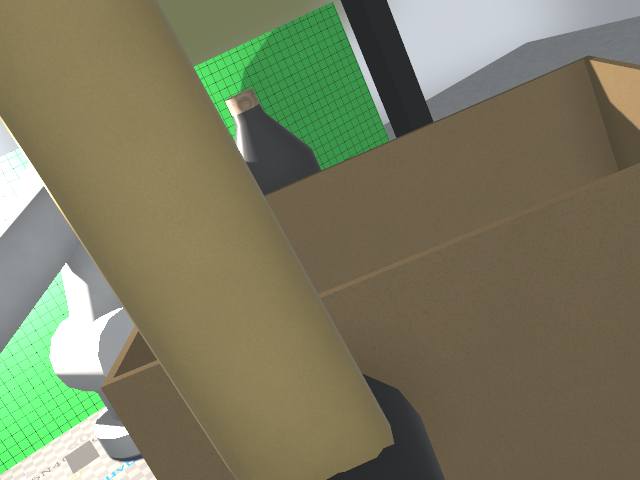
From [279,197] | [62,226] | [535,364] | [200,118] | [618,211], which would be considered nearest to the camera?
[200,118]

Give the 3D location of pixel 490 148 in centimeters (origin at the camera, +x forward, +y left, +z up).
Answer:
(65.2, -15.8, 8.5)

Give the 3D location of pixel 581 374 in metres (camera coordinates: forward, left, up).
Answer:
(0.395, -0.147, -0.075)

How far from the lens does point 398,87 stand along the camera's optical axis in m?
2.79

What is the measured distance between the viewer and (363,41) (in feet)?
9.20

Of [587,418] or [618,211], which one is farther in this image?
[587,418]

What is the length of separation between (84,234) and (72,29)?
0.07m

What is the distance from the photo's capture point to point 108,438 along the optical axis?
78.2cm

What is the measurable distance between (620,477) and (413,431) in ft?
0.55

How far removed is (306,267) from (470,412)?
0.31 meters

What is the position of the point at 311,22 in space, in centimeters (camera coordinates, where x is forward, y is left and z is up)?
(106.4, 1.3, 32.9)

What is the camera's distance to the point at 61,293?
91.5 cm

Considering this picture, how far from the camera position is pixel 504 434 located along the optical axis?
0.41 metres

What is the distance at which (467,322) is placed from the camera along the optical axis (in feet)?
1.26

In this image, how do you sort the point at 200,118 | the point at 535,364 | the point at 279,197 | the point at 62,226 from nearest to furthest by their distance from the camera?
the point at 200,118, the point at 535,364, the point at 279,197, the point at 62,226

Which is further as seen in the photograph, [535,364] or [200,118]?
[535,364]

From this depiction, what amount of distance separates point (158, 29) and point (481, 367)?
0.827 ft

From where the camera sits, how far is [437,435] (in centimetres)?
40.7

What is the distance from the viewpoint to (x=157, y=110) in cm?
24.3

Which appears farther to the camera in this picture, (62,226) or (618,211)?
(62,226)

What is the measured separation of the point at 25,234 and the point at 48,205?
0.04 m

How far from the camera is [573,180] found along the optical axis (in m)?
0.66

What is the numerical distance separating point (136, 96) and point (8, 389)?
2.528ft
